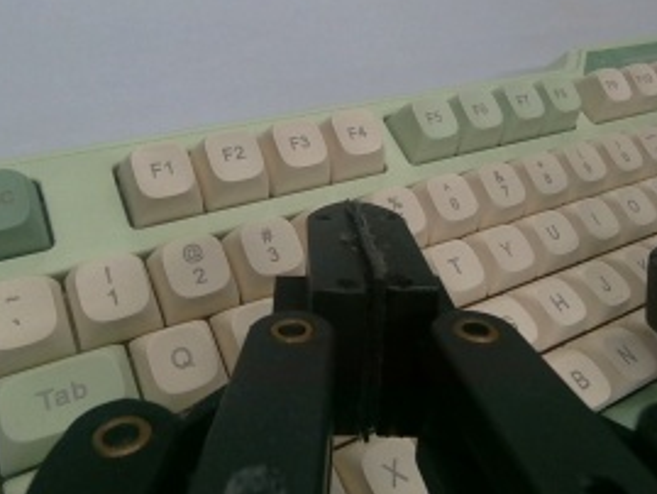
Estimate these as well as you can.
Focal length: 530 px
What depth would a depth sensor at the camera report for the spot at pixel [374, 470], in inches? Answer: 4.3 in.
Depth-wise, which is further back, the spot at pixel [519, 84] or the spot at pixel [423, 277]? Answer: The spot at pixel [519, 84].
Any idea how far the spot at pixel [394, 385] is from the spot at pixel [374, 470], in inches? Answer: 1.6 in.
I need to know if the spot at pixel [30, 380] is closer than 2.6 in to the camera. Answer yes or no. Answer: No.
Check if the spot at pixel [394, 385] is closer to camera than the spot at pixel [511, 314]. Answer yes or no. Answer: Yes.
